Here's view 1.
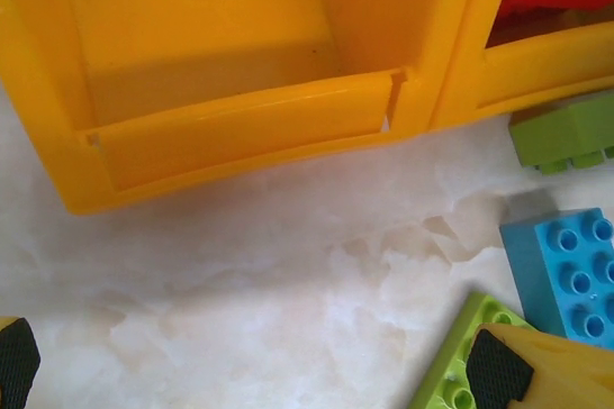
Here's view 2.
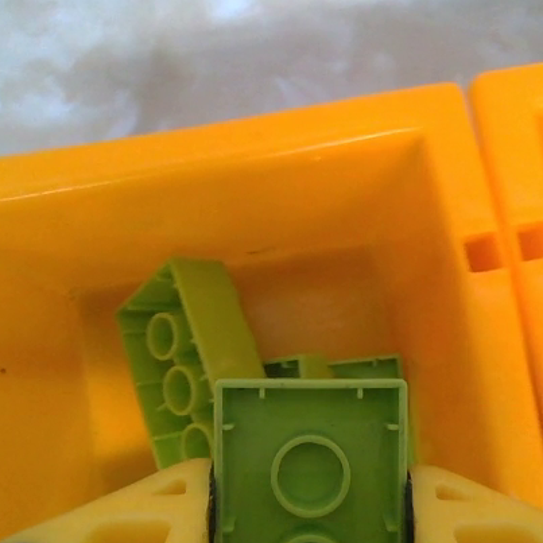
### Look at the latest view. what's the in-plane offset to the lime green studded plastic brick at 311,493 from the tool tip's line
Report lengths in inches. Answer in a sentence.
Shift it 0.0 inches left and 0.4 inches up.

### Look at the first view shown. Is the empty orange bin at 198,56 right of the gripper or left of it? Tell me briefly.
Left.

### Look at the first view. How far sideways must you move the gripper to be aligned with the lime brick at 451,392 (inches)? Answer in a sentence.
That's 2.9 inches right.

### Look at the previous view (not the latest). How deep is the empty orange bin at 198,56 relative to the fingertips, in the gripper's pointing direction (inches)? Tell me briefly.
Around 4.2 inches forward.

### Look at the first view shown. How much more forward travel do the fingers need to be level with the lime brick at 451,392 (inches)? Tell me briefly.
Estimated 1.6 inches.

